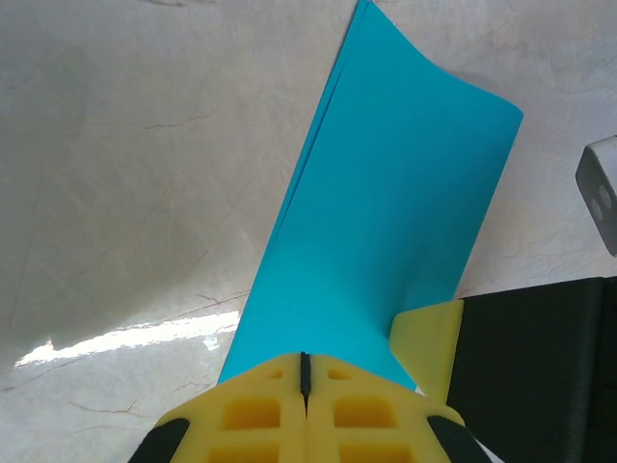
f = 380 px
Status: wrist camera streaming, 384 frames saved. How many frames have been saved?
The status message says 384 frames have been saved.
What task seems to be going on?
The gripper seems to be handling or folding a sheet of teal paper.
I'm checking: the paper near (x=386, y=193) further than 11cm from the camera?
yep
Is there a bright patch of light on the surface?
Yes, on the left.
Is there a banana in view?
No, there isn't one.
